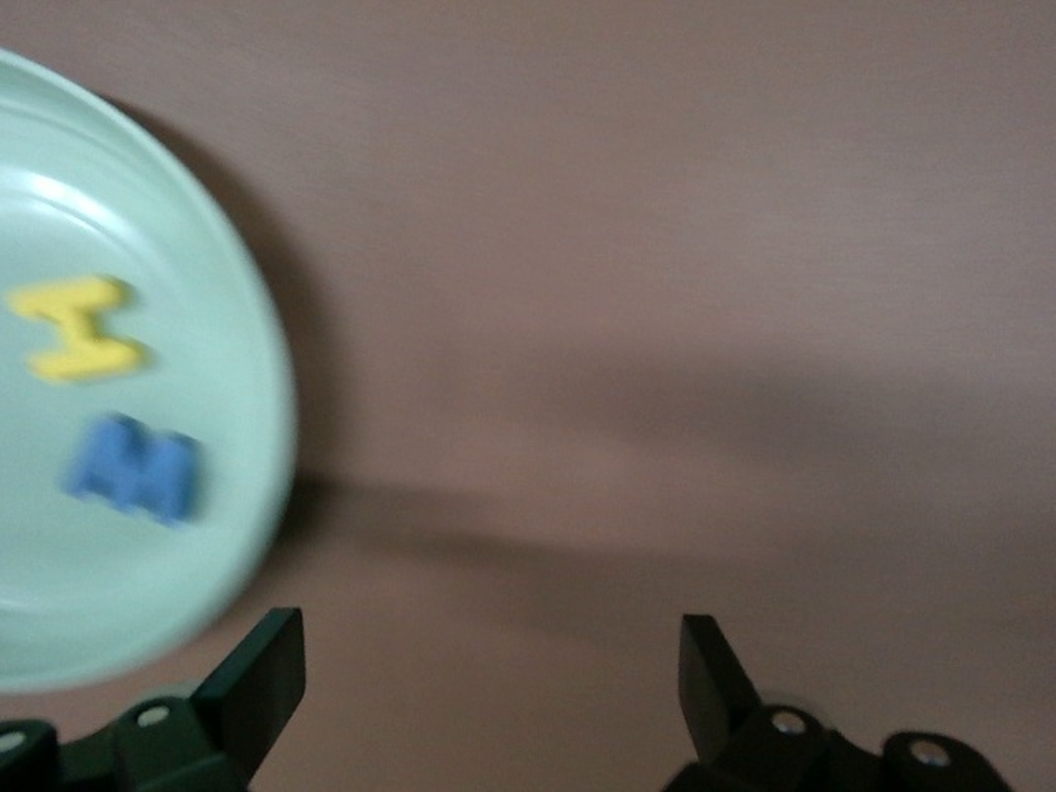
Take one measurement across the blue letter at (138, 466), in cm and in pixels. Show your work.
Real size ≈ 2.8 cm
Edges: (123, 511), (150, 431)
Apparent size = √((150 - 123)² + (511 - 431)²) = 84 px
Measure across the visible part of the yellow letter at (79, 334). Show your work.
Real size ≈ 3.1 cm
Edges: (63, 280), (92, 377)
Apparent size = √((92 - 63)² + (377 - 280)²) = 101 px
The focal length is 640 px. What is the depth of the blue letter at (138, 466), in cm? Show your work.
Depth = focal length × real size / apparent size = 640 × 2.8 / 84 = 21.3 cm
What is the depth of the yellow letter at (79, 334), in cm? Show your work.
Depth = focal length × real size / apparent size = 640 × 3.1 / 101 = 19.6 cm
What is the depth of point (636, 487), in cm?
23.5
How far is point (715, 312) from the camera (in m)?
0.223
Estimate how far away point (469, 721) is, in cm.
25.3
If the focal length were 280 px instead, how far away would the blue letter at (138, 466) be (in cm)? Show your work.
Depth = focal length × real size / apparent size = 280 × 2.8 / 84 = 9.3 cm
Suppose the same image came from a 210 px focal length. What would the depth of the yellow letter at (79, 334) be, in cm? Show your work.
Depth = focal length × real size / apparent size = 210 × 3.1 / 101 = 6.4 cm
